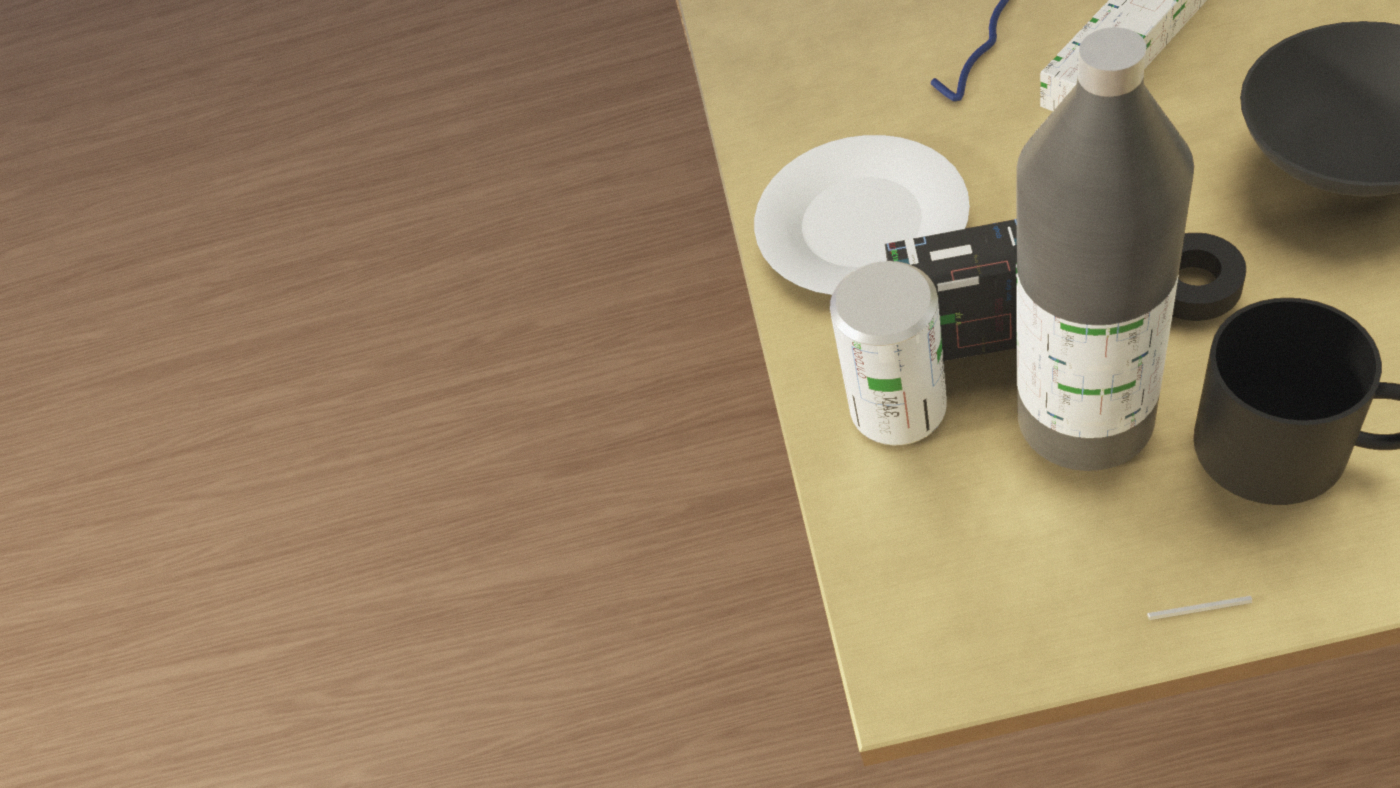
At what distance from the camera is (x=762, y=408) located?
1.933 meters

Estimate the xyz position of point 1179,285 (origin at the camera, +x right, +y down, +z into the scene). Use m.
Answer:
(0.327, -0.074, 0.858)

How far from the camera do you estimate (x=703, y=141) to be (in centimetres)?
229.7

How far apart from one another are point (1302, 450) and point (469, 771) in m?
1.267

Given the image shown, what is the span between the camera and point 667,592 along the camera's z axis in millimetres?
1787

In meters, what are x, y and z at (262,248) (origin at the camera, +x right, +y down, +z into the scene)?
(-0.828, -0.275, 2.380)

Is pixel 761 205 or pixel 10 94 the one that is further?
pixel 10 94

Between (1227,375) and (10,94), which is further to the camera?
(10,94)

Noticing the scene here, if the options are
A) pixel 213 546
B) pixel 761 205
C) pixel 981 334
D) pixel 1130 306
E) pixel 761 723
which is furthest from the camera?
pixel 213 546

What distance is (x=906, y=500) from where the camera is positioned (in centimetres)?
82.9

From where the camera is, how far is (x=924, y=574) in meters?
0.796

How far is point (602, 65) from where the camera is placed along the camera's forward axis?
2.479 metres

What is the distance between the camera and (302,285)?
2300mm

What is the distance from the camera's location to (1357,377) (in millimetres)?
748

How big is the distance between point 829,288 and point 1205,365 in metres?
0.264

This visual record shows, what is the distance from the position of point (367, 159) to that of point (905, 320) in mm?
1918

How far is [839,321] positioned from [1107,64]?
24.1 centimetres

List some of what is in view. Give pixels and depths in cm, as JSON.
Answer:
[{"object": "plate", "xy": [855, 206], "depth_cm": 98.0}]
